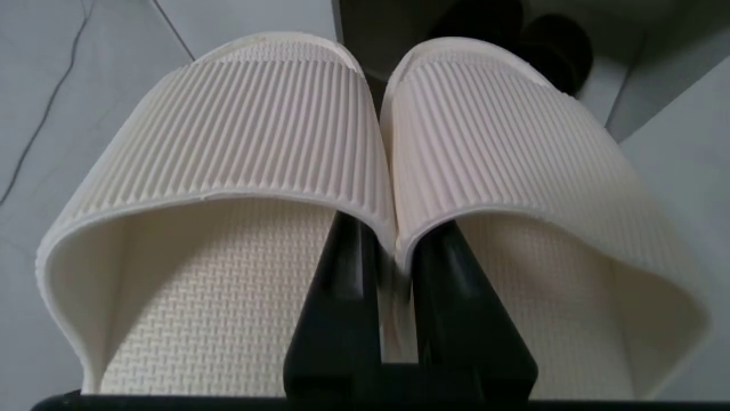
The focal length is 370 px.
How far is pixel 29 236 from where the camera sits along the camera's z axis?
81.8cm

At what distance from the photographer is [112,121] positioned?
896mm

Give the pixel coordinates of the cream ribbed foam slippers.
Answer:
(285, 148)

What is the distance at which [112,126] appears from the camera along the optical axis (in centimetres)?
89.3
